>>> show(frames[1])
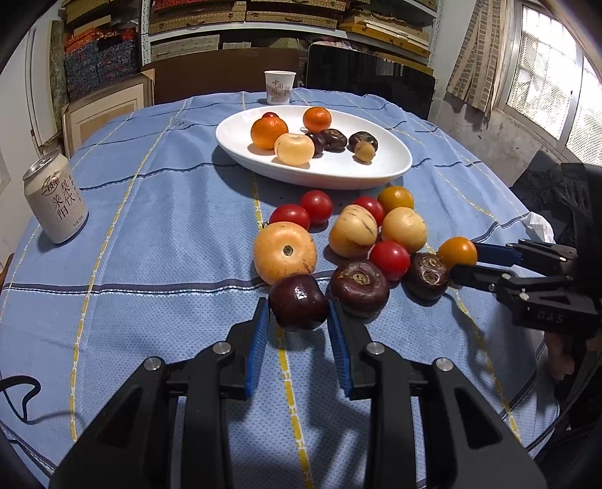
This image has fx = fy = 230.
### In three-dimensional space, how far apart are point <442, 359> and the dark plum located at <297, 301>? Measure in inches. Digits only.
3

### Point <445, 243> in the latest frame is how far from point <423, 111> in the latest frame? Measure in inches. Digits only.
69

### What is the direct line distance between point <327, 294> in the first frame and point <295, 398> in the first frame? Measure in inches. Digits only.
3

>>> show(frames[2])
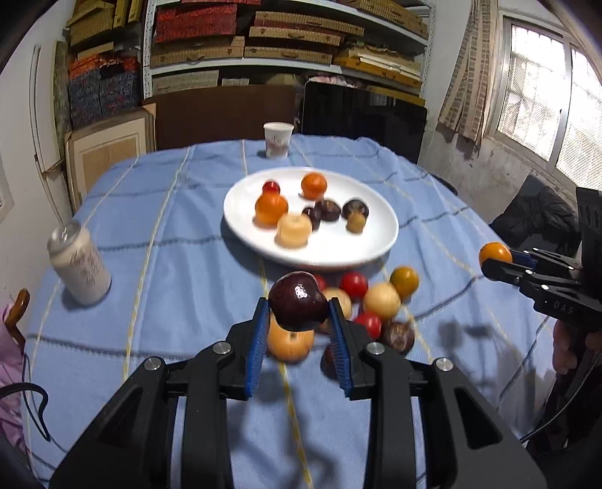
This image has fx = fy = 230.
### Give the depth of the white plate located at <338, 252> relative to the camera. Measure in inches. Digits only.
12

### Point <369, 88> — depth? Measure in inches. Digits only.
50

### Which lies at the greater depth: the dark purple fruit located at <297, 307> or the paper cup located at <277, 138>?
paper cup

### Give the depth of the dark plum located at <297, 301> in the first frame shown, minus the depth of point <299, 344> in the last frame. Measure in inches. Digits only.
-3

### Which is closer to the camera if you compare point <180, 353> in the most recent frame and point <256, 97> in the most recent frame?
point <180, 353> in the most recent frame

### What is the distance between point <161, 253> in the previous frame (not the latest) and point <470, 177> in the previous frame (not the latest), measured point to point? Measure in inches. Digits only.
19

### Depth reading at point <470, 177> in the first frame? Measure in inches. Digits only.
13

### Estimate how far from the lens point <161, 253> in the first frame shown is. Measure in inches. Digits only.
7

